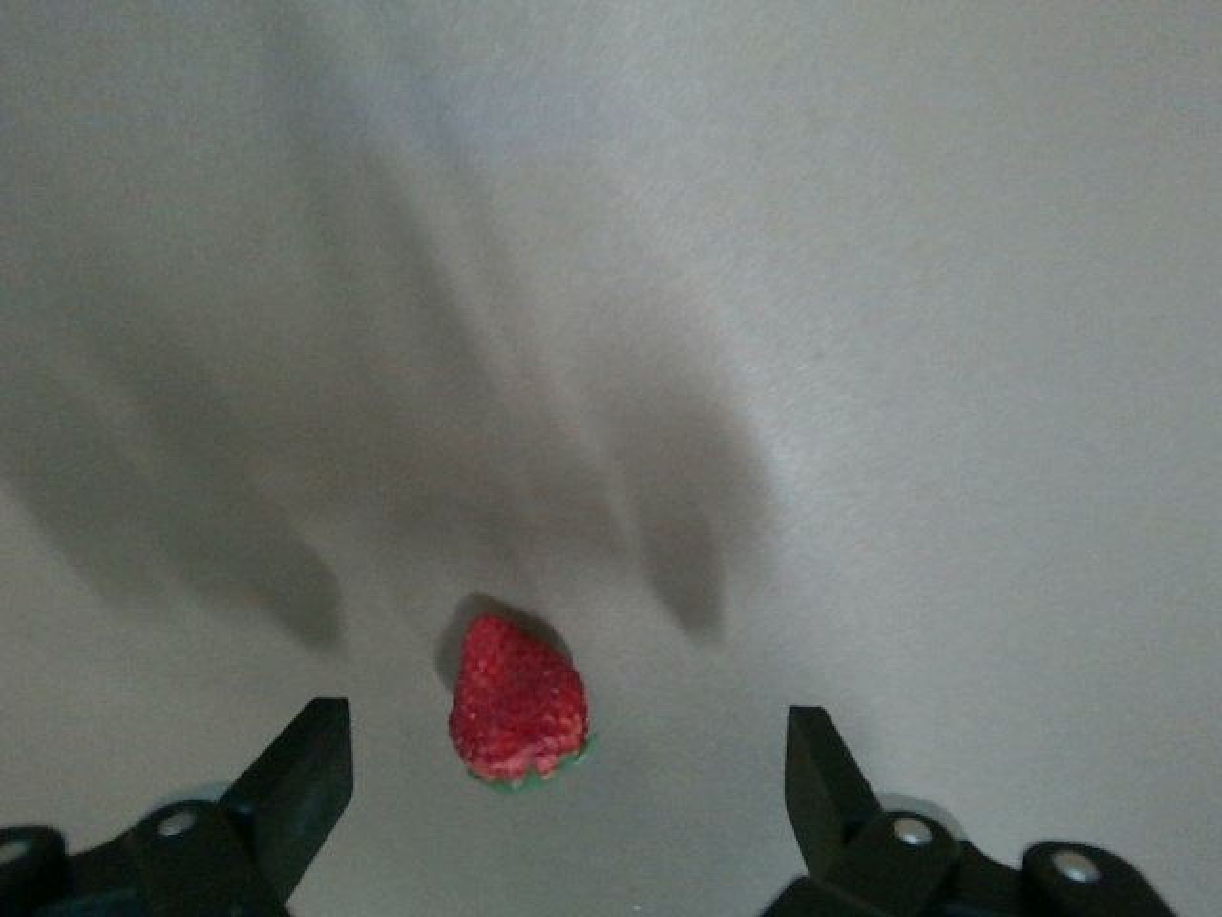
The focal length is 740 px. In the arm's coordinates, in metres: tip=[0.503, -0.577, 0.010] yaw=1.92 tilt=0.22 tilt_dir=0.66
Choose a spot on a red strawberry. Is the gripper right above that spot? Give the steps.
Red strawberry: pixel (520, 721)
Where the gripper would land: (570, 746)
Gap right in the picture ≈ -0.011 m
Gap up in the picture ≈ 0.008 m
Picture right, in the arm's axes = (cos(yaw), sin(yaw)) = (cos(1.92), sin(1.92)) = (-0.342, 0.940)
Picture up, in the arm's axes = (-sin(yaw), cos(yaw)) = (-0.940, -0.342)
Move = gap right × picture right + gap up × picture up = -0.011 × (-0.342, 0.940) + 0.008 × (-0.940, -0.342) = (-0.004, -0.013) m
Goal = tip + move = (0.503, -0.577) + (-0.004, -0.013) = (0.499, -0.590) m
Distance to move = √((-0.004)² + (-0.013)²) = 0.014 m
Lined up (within 0.02 m)? 0.014 < 0.02, so yes
